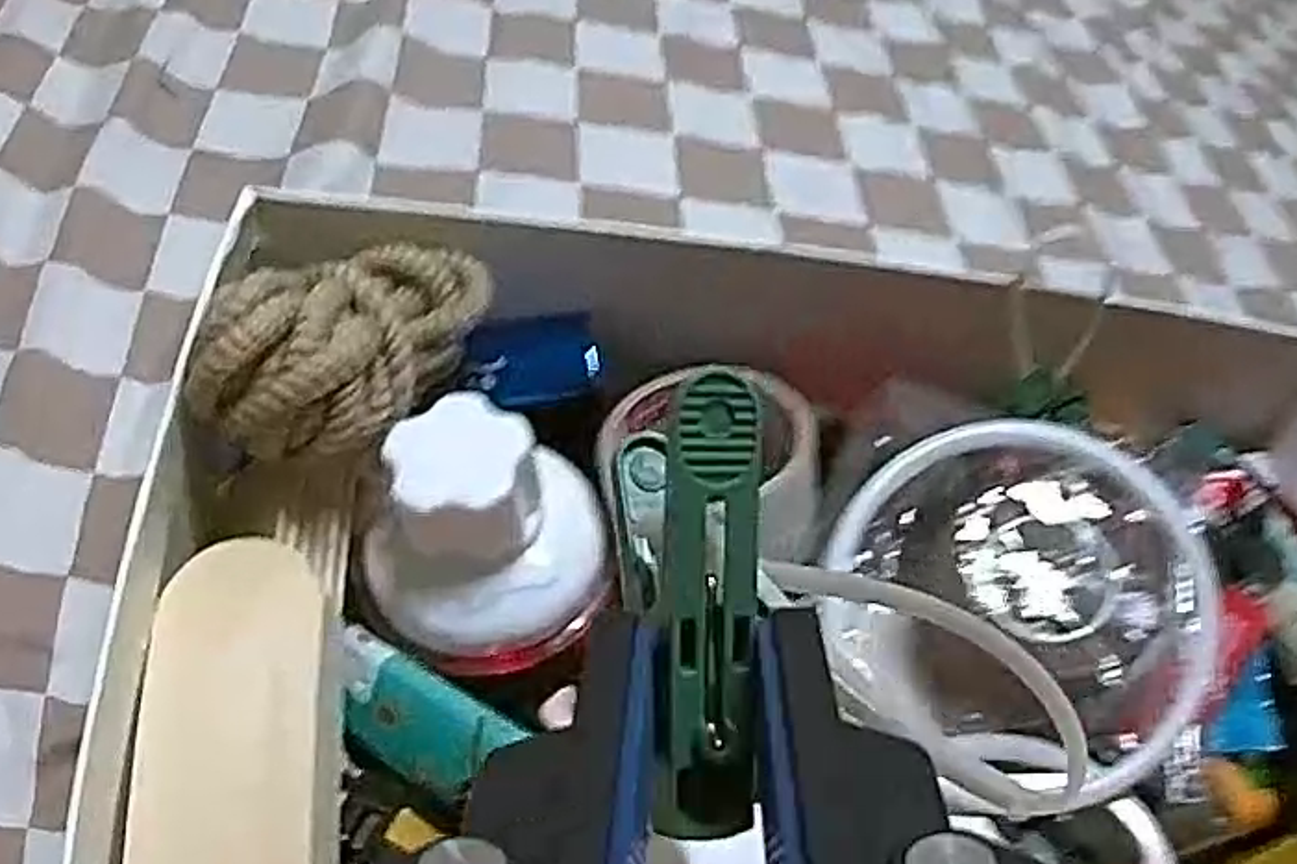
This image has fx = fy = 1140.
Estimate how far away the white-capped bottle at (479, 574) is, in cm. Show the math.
True size ~ 5.1 cm
Edges: (458, 667), (516, 415)
Size in pixels = sqrt((516 - 458)**2 + (667 - 415)**2) = 259 px
Depth = focal length * true size / size in pixels = 1140 * 5.1 / 259 = 22.4 cm
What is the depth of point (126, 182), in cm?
37.8
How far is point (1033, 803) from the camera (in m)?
0.19
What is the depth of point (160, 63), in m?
0.42
